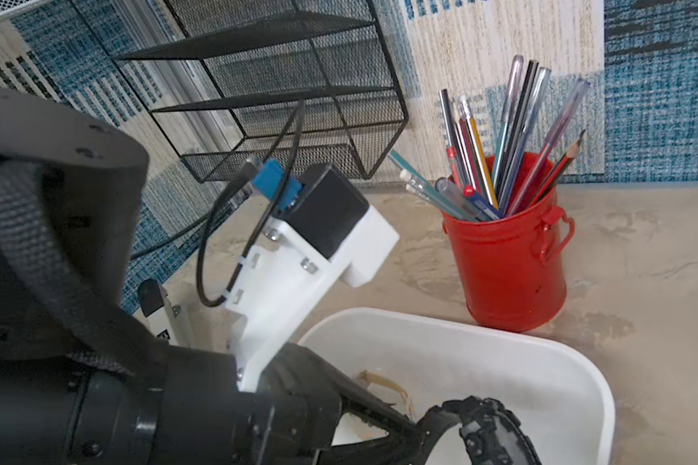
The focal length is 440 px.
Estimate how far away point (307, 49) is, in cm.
59.4
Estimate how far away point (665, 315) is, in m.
0.36
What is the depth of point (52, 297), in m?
0.12
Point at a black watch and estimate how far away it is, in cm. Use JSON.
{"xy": [497, 443], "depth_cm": 22.4}
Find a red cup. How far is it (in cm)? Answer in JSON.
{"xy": [506, 252], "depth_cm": 34.7}
